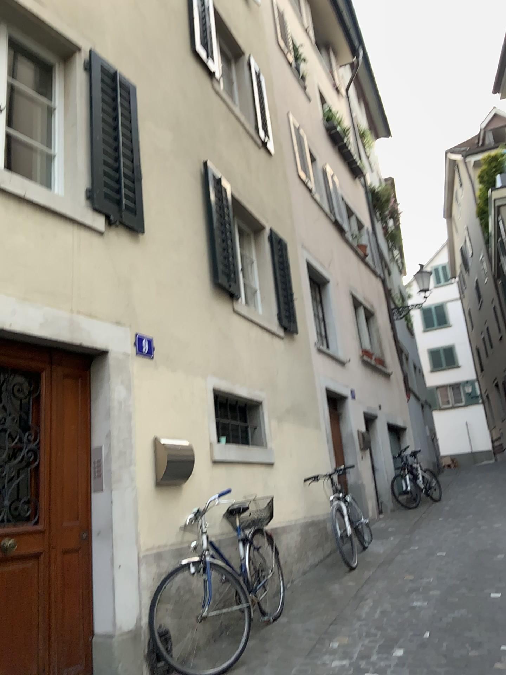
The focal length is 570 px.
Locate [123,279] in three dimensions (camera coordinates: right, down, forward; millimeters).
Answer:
(-947, -408, 4113)

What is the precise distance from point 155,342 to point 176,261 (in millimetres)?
883

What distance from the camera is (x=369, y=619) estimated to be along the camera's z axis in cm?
417

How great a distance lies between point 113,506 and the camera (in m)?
3.56

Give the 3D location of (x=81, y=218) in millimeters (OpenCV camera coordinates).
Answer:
(-1168, -791, 3830)

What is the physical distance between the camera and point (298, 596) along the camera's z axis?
4.97m

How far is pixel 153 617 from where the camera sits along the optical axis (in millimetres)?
3506

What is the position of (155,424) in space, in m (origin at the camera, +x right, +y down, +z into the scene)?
(-0.71, 0.64, 4.07)

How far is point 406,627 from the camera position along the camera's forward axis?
394 cm

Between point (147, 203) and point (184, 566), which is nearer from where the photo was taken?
point (184, 566)

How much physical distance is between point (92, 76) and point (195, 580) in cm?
376

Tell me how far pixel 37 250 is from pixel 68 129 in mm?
1198

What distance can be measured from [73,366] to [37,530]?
1050mm

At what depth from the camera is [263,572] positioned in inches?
178

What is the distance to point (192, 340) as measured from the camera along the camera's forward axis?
4859 millimetres

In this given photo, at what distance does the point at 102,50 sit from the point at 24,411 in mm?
2938

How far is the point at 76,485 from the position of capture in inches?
140

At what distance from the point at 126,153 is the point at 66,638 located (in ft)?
11.0

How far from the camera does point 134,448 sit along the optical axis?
3809 mm
